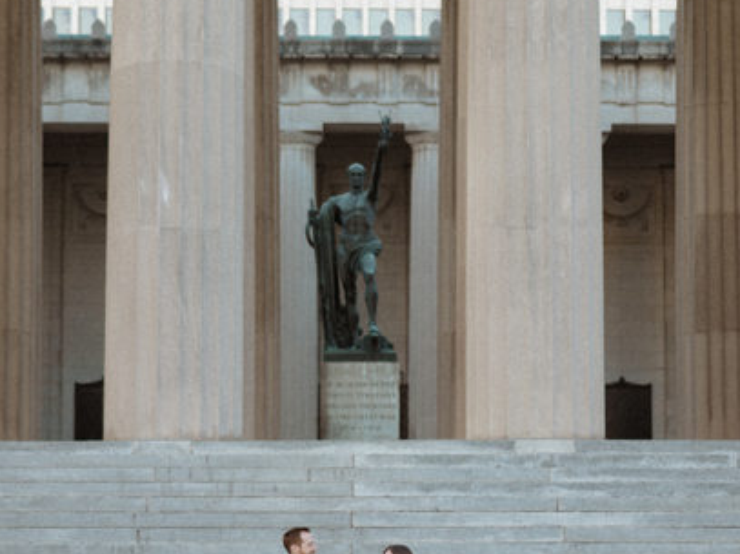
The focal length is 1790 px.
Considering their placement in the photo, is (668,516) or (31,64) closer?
(668,516)

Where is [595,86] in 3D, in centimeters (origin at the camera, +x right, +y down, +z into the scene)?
(308, -260, 2454)

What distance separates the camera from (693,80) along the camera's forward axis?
35.0m

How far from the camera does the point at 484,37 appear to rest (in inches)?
959

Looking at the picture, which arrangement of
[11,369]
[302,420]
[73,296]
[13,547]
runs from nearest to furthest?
[13,547] → [11,369] → [302,420] → [73,296]

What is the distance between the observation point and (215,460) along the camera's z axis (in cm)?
2161

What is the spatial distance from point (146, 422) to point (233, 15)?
5.71m

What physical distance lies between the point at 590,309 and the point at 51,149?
31.1 meters

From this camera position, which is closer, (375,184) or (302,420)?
(375,184)

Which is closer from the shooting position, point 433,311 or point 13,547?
point 13,547

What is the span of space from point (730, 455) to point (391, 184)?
31.2 metres

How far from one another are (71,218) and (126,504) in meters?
33.2

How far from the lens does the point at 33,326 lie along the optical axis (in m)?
34.3

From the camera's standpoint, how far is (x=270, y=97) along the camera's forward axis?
119 feet

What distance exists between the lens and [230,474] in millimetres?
20919

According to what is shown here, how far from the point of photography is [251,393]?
3191 cm

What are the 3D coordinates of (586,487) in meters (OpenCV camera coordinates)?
(2.49, 2.43, 20.54)

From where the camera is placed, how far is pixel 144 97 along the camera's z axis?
24.3 metres

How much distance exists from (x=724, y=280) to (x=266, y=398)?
9.30 m

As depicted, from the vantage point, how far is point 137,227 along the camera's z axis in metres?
23.9

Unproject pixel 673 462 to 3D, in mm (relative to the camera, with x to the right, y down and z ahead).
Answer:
(3672, 2243, 21571)

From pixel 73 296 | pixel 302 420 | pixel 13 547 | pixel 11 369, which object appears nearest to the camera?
pixel 13 547

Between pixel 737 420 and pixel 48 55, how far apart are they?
888 inches
